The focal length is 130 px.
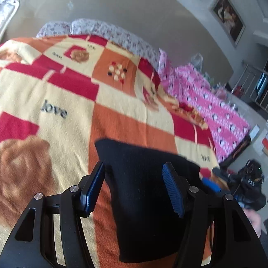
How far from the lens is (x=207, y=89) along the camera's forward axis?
1.130m

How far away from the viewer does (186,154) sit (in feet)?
1.228

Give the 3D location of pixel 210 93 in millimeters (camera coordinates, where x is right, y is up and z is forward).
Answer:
(702, 368, 969)

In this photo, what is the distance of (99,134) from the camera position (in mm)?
226

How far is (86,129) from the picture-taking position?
0.215 metres

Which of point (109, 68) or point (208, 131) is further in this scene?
point (208, 131)

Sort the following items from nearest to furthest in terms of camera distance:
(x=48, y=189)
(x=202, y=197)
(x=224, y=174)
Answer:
(x=202, y=197) < (x=48, y=189) < (x=224, y=174)

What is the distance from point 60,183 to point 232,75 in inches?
105.35

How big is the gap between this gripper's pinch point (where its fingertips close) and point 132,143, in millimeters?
135

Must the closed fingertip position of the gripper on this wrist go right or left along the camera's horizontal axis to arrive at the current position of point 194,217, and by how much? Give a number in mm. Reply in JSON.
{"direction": "right", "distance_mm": 32}

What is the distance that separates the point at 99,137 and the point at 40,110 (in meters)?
0.123

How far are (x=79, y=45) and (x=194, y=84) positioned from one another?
1.100 m

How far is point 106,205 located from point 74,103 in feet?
0.629

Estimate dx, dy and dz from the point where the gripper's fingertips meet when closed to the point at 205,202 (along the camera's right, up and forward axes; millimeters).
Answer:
(43, -6, -71)

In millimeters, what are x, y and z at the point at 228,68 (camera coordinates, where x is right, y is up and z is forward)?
(1612, 1119, 1508)

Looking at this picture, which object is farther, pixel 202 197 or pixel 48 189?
pixel 48 189

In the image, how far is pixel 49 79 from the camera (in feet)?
0.693

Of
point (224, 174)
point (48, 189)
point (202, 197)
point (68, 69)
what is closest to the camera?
point (202, 197)

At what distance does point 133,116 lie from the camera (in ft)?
1.004

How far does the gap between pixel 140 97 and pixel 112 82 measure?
0.181 metres

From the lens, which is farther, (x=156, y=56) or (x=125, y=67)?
(x=156, y=56)

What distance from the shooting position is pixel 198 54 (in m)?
1.240

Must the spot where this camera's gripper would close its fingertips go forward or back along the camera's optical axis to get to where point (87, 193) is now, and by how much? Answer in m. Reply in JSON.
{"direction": "back", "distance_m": 0.059}

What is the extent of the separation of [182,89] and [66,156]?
1.247 m

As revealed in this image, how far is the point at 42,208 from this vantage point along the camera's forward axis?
50 mm

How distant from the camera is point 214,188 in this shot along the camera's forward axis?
0.247 metres

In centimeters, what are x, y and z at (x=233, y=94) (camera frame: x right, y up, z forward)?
(182.8, 72.1, 170.6)
